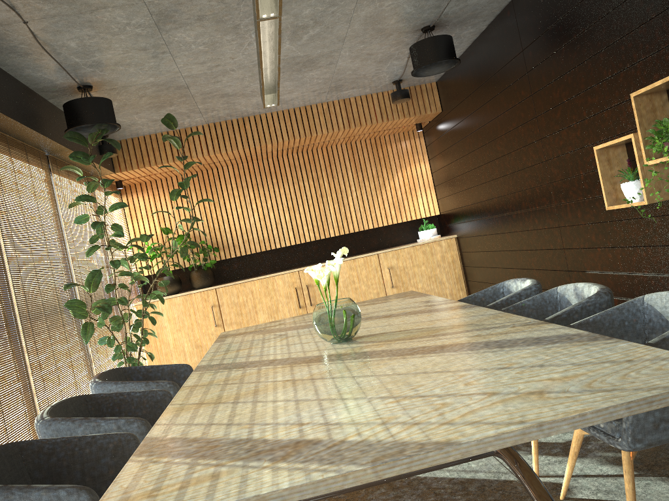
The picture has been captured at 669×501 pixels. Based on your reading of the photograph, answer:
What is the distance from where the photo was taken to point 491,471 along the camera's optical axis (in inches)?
134

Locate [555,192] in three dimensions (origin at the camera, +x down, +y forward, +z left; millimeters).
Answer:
(-565, 5596, -2136)

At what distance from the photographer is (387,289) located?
28.6 feet

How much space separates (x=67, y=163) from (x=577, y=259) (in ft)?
18.5

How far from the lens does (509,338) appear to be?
2562mm

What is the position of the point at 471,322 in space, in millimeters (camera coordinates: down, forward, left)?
(393, 3153, -745)

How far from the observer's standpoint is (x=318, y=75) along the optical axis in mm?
6809

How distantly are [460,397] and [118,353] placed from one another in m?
5.30

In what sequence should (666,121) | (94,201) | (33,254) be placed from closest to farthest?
(666,121) → (33,254) → (94,201)

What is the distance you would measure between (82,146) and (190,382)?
177 inches

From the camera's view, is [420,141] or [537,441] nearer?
[537,441]

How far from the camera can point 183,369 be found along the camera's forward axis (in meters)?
4.50

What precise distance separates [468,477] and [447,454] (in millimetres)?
2142

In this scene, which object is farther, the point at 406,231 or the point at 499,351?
the point at 406,231

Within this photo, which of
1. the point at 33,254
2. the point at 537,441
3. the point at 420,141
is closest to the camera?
the point at 537,441

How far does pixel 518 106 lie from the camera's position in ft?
19.6

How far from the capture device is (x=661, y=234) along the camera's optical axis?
421 cm

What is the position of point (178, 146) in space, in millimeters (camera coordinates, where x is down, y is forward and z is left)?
(-1153, 6411, 1724)

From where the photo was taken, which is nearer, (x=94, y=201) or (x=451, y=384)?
(x=451, y=384)

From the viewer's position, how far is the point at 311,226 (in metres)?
9.23

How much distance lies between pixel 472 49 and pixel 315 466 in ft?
20.6

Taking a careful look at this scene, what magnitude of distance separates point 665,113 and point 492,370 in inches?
108

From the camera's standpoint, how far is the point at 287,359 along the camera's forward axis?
10.6 feet
